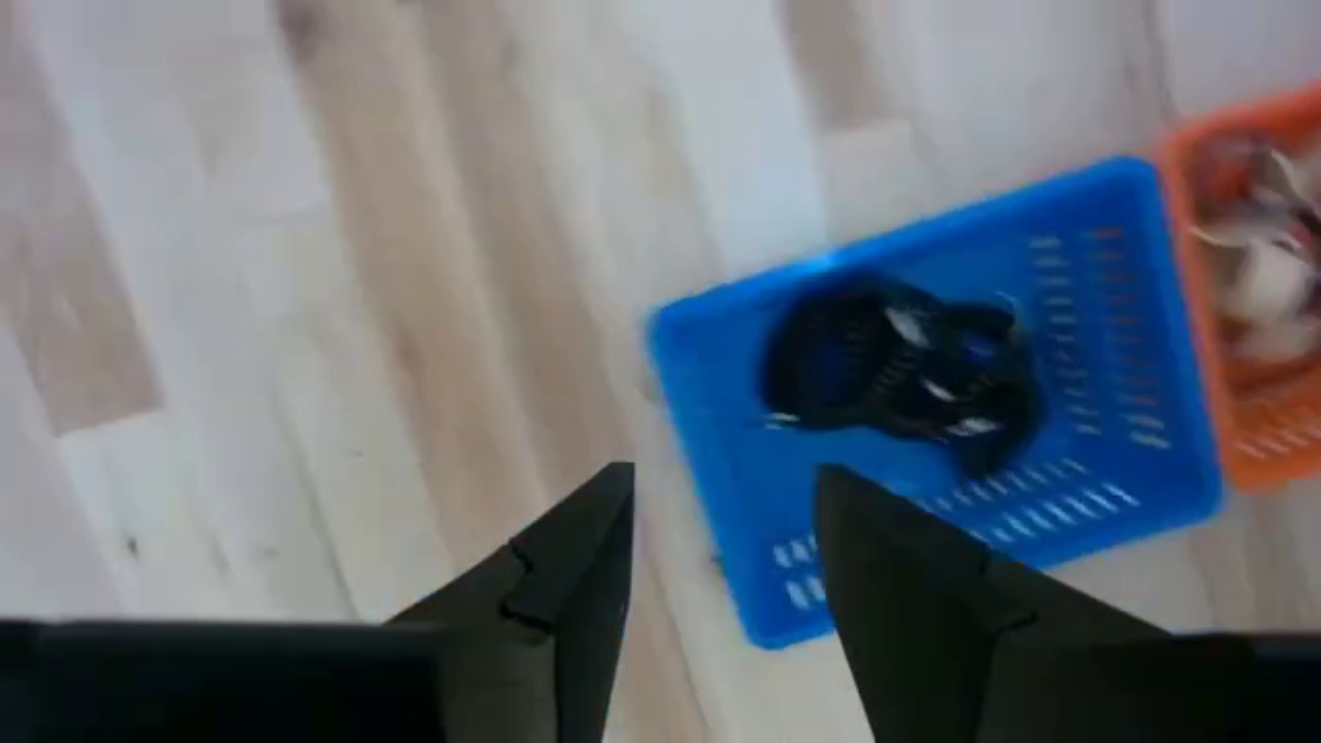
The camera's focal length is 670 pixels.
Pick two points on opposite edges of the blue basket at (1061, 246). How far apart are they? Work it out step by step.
True size ~ 15.3 cm
Edge pixels: (699, 485), (1187, 329)
Size in pixels = sqrt((1187 - 699)**2 + (485 - 329)**2) = 512 px
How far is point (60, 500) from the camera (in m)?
0.26
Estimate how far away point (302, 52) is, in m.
0.24
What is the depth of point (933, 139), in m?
0.24
